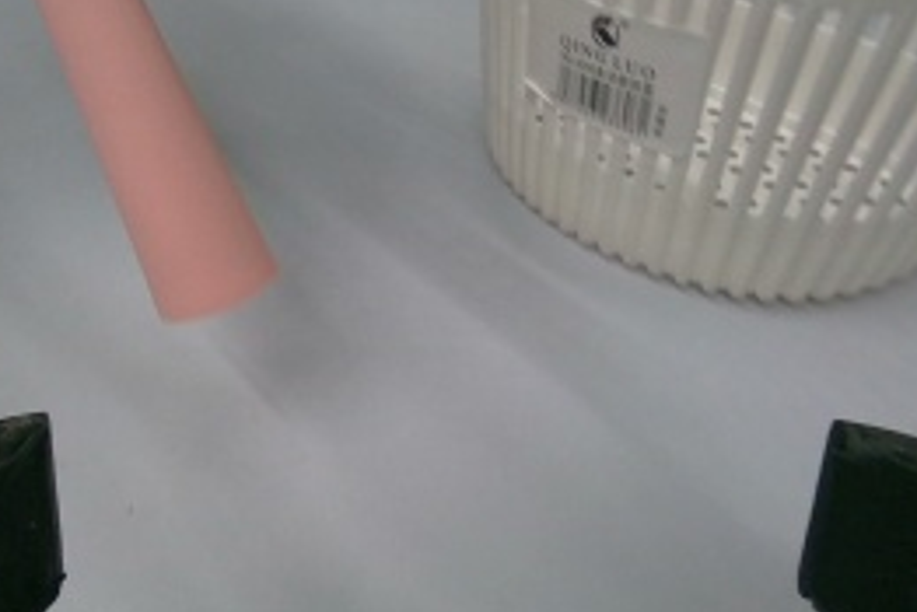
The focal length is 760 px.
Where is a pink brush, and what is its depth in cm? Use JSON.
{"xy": [208, 260], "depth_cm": 16.6}
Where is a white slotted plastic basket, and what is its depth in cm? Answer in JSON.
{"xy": [897, 71], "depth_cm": 15.0}
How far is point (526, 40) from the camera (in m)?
0.20
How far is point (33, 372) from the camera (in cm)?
22.3
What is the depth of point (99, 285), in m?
0.24
